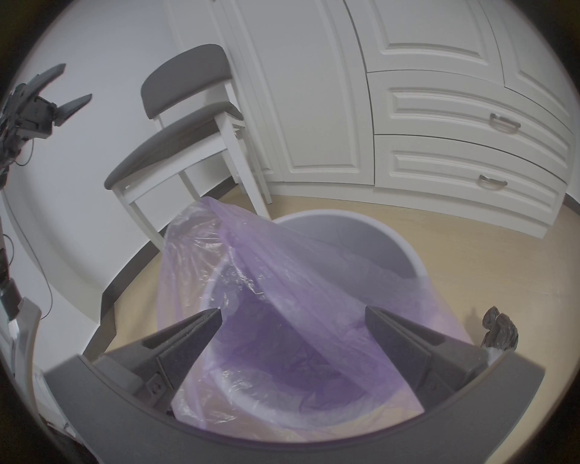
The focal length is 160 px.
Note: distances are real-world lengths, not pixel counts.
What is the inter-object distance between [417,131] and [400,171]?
0.449 ft

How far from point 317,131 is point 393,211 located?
0.392 meters

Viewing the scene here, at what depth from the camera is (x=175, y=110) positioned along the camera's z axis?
1.955 ft

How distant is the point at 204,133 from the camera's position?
25.9cm

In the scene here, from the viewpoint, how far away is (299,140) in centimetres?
54.2

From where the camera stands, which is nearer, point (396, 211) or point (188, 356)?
point (188, 356)

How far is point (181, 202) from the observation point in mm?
880

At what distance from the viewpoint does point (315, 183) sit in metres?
0.654

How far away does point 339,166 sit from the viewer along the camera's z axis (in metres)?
0.535

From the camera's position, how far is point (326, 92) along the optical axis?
37.1cm

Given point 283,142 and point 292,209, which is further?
point 292,209

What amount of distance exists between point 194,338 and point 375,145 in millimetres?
569

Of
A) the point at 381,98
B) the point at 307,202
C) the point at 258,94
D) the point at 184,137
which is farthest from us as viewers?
the point at 307,202

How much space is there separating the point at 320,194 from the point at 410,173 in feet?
1.219

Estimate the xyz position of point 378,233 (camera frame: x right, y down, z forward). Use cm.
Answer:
(10.3, 0.2, 16.8)

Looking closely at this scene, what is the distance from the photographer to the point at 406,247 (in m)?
0.134

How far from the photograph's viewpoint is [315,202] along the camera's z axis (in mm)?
687

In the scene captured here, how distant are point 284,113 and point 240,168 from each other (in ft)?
1.141

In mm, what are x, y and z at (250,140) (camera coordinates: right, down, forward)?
(-165, -382, 589)

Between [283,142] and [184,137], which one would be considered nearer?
[184,137]

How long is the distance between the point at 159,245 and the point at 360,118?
71.5 centimetres

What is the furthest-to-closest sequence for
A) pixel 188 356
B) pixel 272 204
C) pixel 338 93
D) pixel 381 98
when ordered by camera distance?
pixel 272 204 → pixel 338 93 → pixel 381 98 → pixel 188 356

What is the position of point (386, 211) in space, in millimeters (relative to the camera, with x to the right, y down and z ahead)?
(354, -76, 517)
